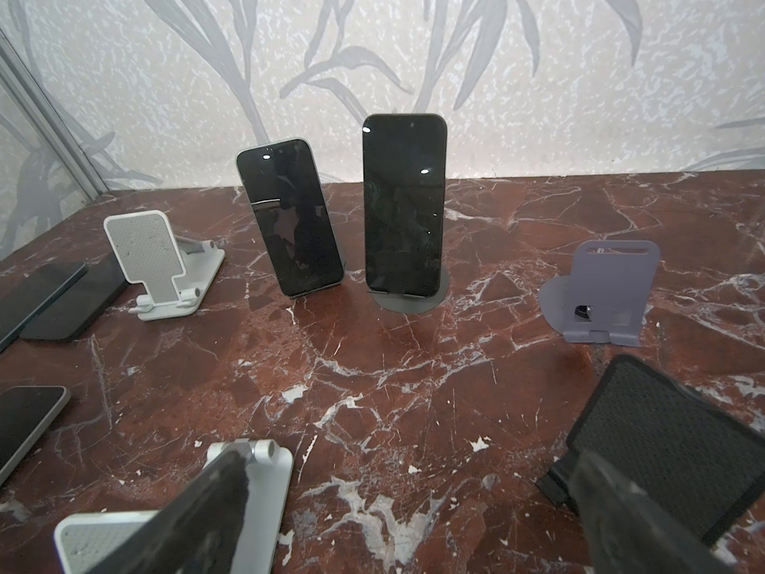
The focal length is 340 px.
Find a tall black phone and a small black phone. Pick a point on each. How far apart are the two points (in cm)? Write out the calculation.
Tall black phone: at (403, 141), depth ≈ 28.0 cm
Small black phone: at (2, 419), depth ≈ 29.5 cm
Offset across the image ≈ 41.1 cm
Depth offset = 29.5 − 28.0 = 1.5 cm
Total distance = √(offset across the image² + depth offset²) = √(41.1² + 1.5²) = 41.1 cm
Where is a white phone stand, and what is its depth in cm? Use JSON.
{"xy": [171, 263], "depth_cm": 36.2}
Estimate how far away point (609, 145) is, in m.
0.518
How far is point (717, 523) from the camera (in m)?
0.152
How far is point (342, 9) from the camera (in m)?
0.468
